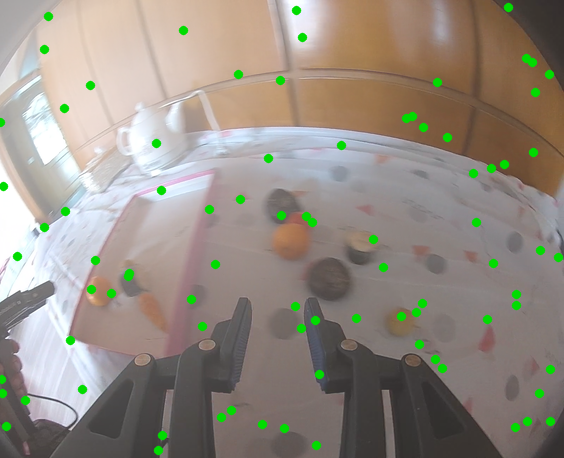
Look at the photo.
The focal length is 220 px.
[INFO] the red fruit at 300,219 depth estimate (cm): 25
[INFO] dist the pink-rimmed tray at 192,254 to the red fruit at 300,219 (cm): 13
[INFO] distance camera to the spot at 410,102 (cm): 29
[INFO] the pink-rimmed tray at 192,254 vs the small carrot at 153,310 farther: pink-rimmed tray
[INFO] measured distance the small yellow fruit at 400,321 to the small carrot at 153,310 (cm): 24
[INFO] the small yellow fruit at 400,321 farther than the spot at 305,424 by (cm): 3
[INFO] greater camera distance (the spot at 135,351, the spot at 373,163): spot at 373,163
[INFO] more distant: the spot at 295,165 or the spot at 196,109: spot at 196,109
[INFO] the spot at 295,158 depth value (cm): 34
